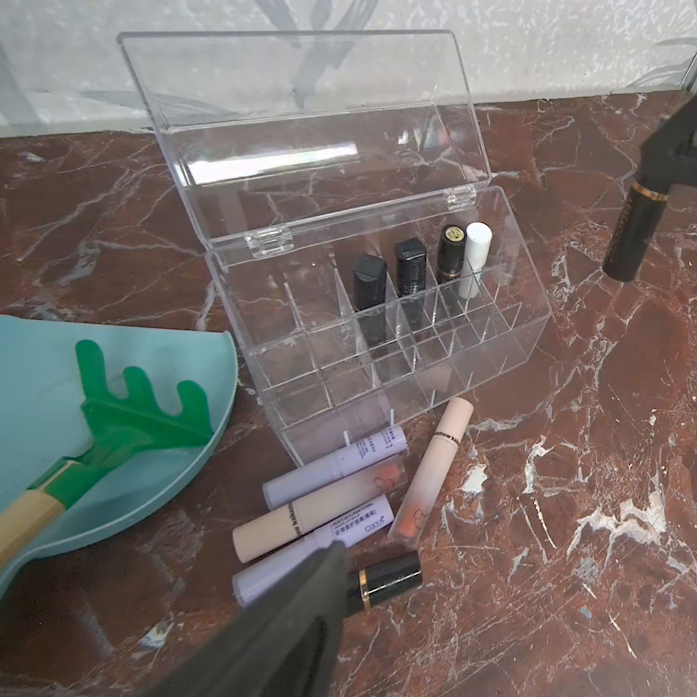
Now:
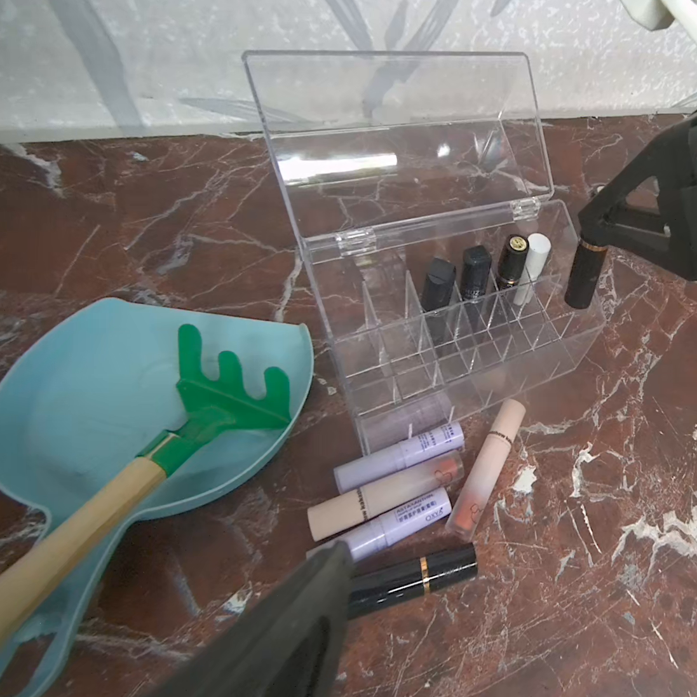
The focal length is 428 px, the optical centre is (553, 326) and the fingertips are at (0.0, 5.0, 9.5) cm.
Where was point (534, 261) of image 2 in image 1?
[474, 252]
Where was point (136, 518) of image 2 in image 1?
[29, 556]
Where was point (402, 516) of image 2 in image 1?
[339, 528]
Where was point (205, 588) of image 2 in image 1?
[119, 624]
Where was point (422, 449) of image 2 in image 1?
[361, 456]
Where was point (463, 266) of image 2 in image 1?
[396, 261]
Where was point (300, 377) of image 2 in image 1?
[223, 388]
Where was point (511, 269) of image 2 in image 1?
[450, 261]
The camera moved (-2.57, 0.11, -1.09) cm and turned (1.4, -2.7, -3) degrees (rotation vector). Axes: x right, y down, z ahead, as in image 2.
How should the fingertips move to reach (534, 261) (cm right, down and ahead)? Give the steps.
In image 1: (474, 252)
Lens distortion: small
With the camera's turn undone = (474, 252) rotated by (-1.4, 2.7, 3) degrees = (499, 260)
Parallax in x = 499 - 534 = -35 px
Pixels from centre = 499 - 553 = -54 px
Depth = (focal length * move right - pixels from centre * move ahead) / parallax = (428 * (-2.57) - (-54) * (-1.09)) / (-35) = (-1099.96 - 58.86) / (-35) = -1158.82 / (-35) = 33.1 cm
Right of the camera ≈ -1.5 cm
Down from the camera ≈ -4.7 cm
From the fingertips = (right, down, depth) - fingertips = (-1.5, -4.7, 33.1) - (0.0, 5.0, 9.5) = (-1.5, -9.7, 23.6) cm
Would the fingertips close on that exact spot? no
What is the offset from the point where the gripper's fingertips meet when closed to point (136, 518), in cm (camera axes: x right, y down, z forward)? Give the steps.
In image 1: (29, 556)
Lens distortion: small
With the camera's turn undone = (29, 556) rotated by (-1.4, 2.7, 3) degrees = (60, 530)
Parallax in x = 60 - 136 = -76 px
Pixels from centre = 60 - 553 = -493 px
Depth = (focal length * move right - pixels from centre * move ahead) / parallax = (428 * (-2.57) - (-493) * (-1.09)) / (-76) = (-1099.96 - 537.37) / (-76) = -1637.33 / (-76) = 21.5 cm
Right of the camera ≈ -21.0 cm
Down from the camera ≈ 9.1 cm
From the fingertips = (right, down, depth) - fingertips = (-21.0, 9.1, 21.5) - (0.0, 5.0, 9.5) = (-21.0, 4.1, 12.0) cm
Would the fingertips close on that exact spot? no
